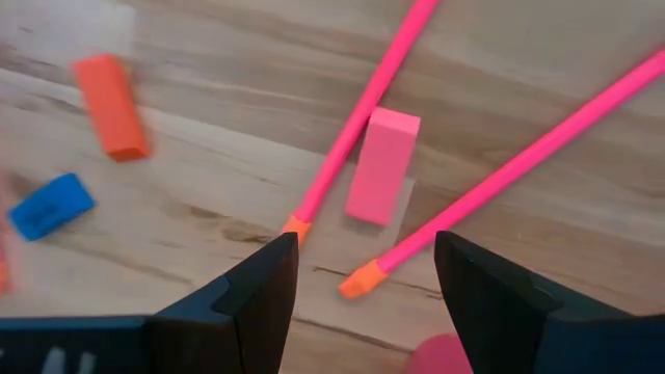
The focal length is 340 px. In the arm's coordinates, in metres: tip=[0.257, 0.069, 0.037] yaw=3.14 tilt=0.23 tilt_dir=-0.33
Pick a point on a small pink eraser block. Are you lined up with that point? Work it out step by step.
Small pink eraser block: pixel (393, 126)
Going straight down, the gripper lands at: (384, 202)
Offset right in the image ≈ 0.002 m
Offset up in the image ≈ 0.034 m
Image right, in the arm's axes = (cos(yaw), sin(yaw)) = (cos(3.14), sin(3.14)) = (-1.000, 0.002)
Image up, in the arm's axes = (-sin(yaw), cos(yaw)) = (-0.002, -1.000)
Move = offset right × image right + offset up × image up = 0.002 × (-1.000, 0.002) + 0.034 × (-0.002, -1.000) = (-0.002, -0.034) m
New position = tip + move = (0.257, 0.069) + (-0.002, -0.034) = (0.255, 0.035) m
Distance to move = √((-0.002)² + (-0.034)²) = 0.034 m
Lined up (within 0.02 m)? 0.034 ≥ 0.02, so no
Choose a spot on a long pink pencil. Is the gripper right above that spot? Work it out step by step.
Long pink pencil: pixel (358, 285)
Going straight down, the gripper lands at: (384, 202)
Offset right in the image ≈ -0.011 m
Offset up in the image ≈ -0.042 m
Image right, in the arm's axes = (cos(yaw), sin(yaw)) = (cos(3.14), sin(3.14)) = (-1.000, 0.002)
Image up, in the arm's axes = (-sin(yaw), cos(yaw)) = (-0.002, -1.000)
Move = offset right × image right + offset up × image up = -0.011 × (-1.000, 0.002) + (-0.042) × (-0.002, -1.000) = (0.011, 0.042) m
New position = tip + move = (0.257, 0.069) + (0.011, 0.042) = (0.268, 0.111) m
Distance to move = √(0.011² + 0.042²) = 0.043 m
Lined up (within 0.02 m)? 0.043 ≥ 0.02, so no
